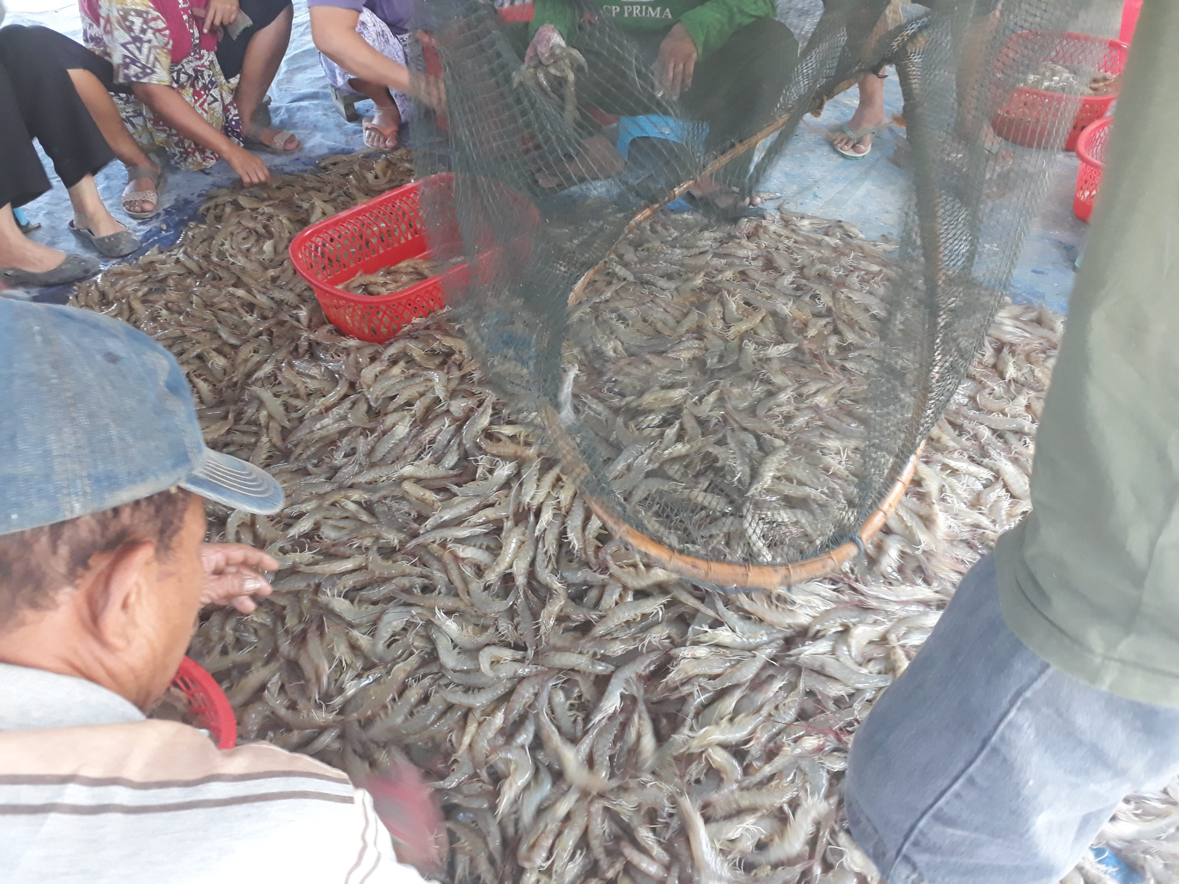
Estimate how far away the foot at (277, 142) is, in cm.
262.2
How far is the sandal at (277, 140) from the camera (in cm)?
262.6
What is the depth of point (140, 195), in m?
2.372
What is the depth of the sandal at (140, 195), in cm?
241.7
